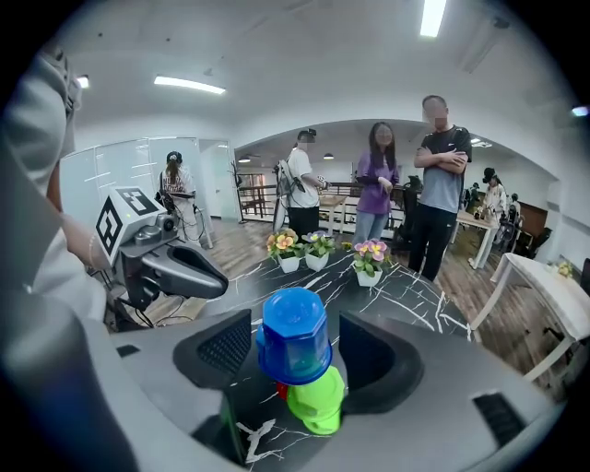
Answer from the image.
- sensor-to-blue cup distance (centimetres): 8
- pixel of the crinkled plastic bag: can't see any crinkled plastic bag
